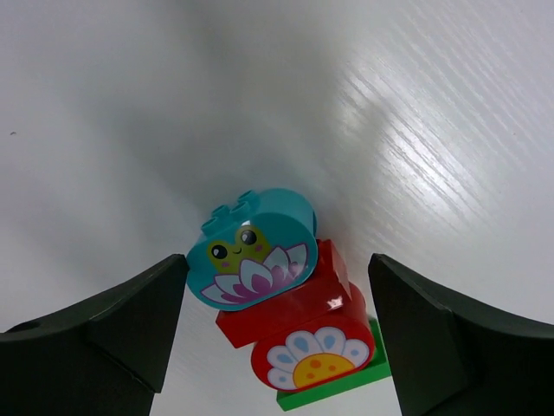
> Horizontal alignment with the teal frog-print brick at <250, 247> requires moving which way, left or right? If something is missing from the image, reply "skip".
left
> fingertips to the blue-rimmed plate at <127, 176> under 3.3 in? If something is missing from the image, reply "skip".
skip
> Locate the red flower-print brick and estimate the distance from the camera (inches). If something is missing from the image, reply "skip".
<316, 350>, 6.2 in
